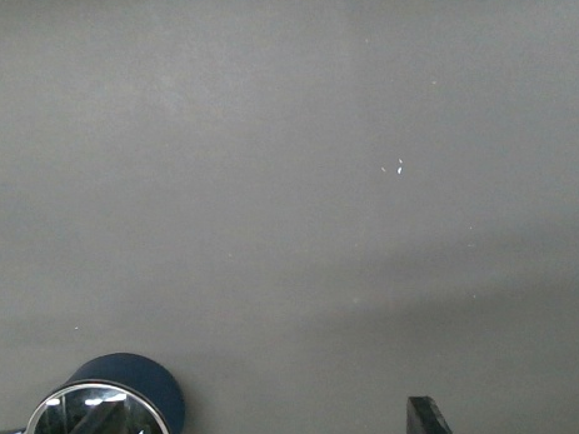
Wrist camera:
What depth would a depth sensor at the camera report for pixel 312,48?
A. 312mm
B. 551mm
B
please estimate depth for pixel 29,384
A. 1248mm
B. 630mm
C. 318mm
B
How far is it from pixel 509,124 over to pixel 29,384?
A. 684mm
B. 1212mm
A
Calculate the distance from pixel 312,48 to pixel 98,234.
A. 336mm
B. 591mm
A
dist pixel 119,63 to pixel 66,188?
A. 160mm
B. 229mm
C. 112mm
A
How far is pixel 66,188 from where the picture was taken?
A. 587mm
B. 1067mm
A
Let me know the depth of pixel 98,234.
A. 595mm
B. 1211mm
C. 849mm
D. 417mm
A
